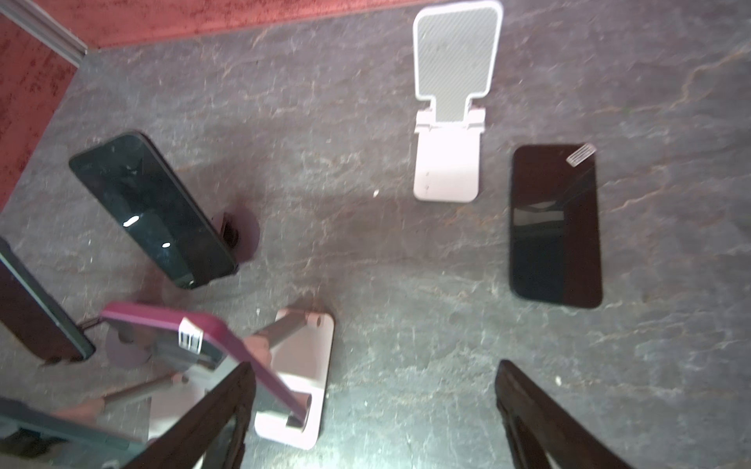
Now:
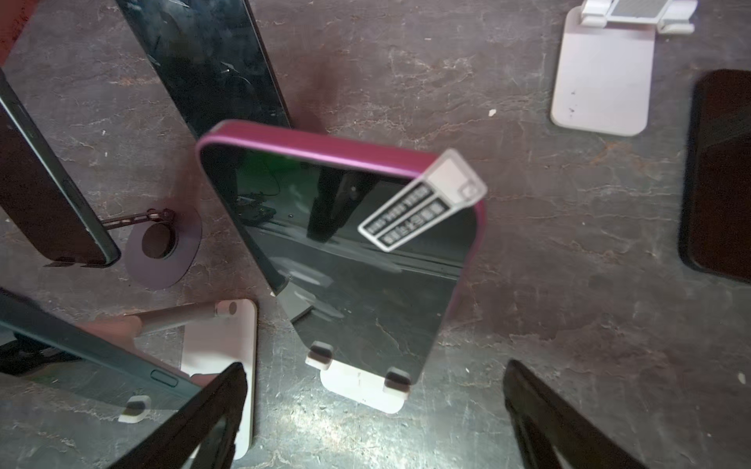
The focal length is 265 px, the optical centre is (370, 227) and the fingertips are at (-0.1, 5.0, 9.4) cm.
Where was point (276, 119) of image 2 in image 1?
[202, 234]
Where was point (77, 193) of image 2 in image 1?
[58, 309]
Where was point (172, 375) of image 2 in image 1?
[123, 440]
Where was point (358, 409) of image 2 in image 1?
[286, 449]
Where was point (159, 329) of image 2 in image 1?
[129, 402]
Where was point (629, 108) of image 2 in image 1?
[466, 181]
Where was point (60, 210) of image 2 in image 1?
[46, 324]
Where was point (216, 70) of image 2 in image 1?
[154, 209]
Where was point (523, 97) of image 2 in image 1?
[397, 179]
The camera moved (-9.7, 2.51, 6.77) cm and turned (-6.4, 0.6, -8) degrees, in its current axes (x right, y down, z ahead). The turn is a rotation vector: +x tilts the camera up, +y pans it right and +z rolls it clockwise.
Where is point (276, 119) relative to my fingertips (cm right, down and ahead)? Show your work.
Same point in image 1: (202, 234)
Lens distortion: small
With the camera's turn undone = (202, 234) rotated by (6.4, -0.6, 8) degrees = (199, 180)
Parallax in x = 199 - 276 = -77 px
Pixels from centre = 199 - 370 = -171 px
Depth = (focal length * move right - pixels from centre * move ahead) / parallax = (265 * (-9.7) - (-171) * 6.77) / (-77) = (-2570.5 - (-1157.67)) / (-77) = -1412.83 / (-77) = 18.3 cm
Right of the camera ≈ -6.5 cm
Down from the camera ≈ -7.0 cm
Offset = (right, down, depth) - fingertips = (-6.5, -7.0, 18.3) - (-0.1, 5.0, 9.4) = (-6.4, -12.0, 8.9) cm
Between the fingers? no
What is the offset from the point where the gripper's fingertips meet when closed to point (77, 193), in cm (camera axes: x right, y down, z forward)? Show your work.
Same point in image 1: (58, 309)
Lens distortion: small, but non-square pixels can throw off triangulation
Depth by eye ≈ 16.7 cm
Right of the camera ≈ -18.6 cm
Down from the camera ≈ -2.0 cm
Offset = (right, down, depth) - fingertips = (-18.6, -2.0, 16.7) - (-0.1, 5.0, 9.4) = (-18.5, -7.0, 7.3) cm
Between the fingers? no
